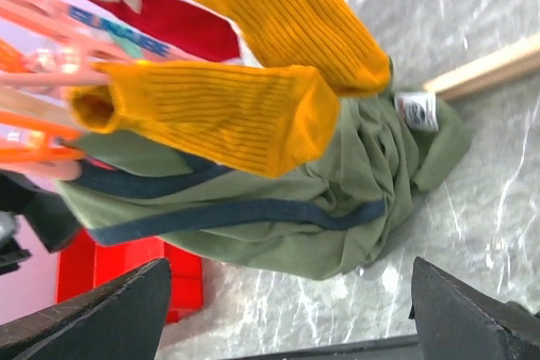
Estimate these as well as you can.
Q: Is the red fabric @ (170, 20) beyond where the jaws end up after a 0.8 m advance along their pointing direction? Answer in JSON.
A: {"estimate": false}
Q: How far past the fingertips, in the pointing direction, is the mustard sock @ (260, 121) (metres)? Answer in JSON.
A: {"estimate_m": 0.097}
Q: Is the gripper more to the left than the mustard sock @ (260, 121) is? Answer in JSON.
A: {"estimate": false}
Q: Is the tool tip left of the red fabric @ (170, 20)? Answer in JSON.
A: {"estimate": false}
